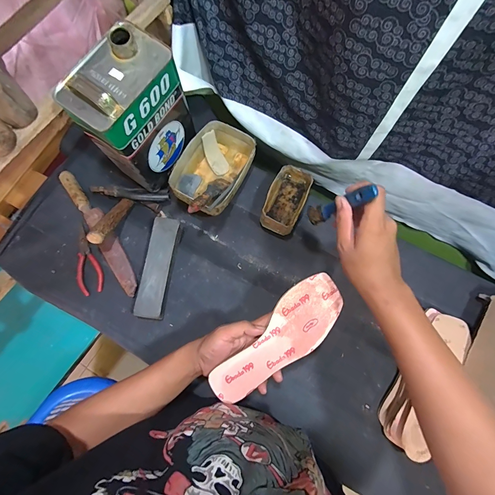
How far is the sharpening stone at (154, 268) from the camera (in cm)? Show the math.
Edge pixels: (167, 217), (146, 318)
Physical span ≈ 20.4 cm
Span in pixels = √((167 - 146)² + (318 - 217)²) = 103 px
Focal length ≈ 300 px
Distance from the camera = focal length × physical span / span in pixels = 300 × 20.4 / 103 = 59.4 cm
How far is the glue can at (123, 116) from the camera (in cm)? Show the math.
Edge pixels: (82, 58), (182, 152)
Physical span ≈ 24.6 cm
Span in pixels = √((182 - 82)² + (152 - 58)²) = 137 px
Distance from the camera = focal length × physical span / span in pixels = 300 × 24.6 / 137 = 53.9 cm
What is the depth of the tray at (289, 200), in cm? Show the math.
Edge pixels: (298, 168), (271, 231)
Physical span ≈ 14.1 cm
Span in pixels = √((298 - 271)² + (231 - 168)²) = 69 px
Distance from the camera = focal length × physical span / span in pixels = 300 × 14.1 / 69 = 61.3 cm
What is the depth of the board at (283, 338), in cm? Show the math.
Edge pixels: (334, 283), (223, 402)
Physical span ≈ 24.5 cm
Span in pixels = √((334 - 223)² + (402 - 283)²) = 163 px
Distance from the camera = focal length × physical span / span in pixels = 300 × 24.5 / 163 = 45.1 cm
